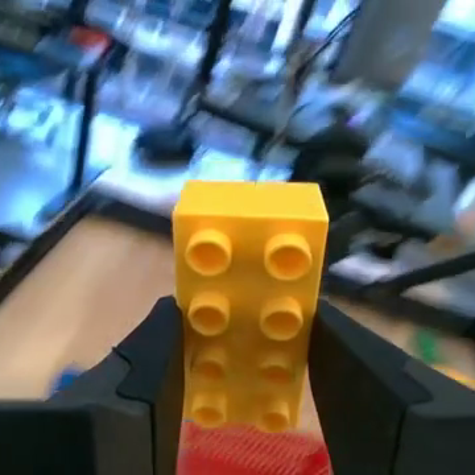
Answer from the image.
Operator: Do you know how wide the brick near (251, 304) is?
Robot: Around 3.1 centimeters
